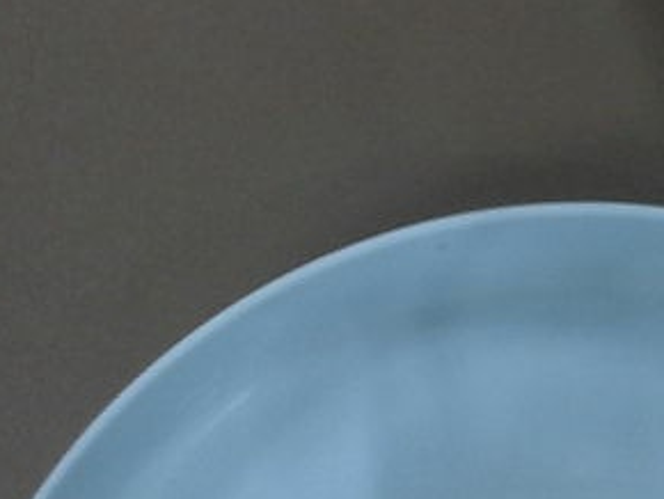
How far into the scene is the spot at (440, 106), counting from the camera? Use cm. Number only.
16.9

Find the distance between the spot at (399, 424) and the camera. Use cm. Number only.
16.4

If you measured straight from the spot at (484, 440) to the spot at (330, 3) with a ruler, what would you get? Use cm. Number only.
7.4

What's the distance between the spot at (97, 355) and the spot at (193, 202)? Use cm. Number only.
2.9

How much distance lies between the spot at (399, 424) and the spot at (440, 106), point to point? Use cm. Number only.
5.1

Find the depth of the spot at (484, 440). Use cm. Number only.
16.3

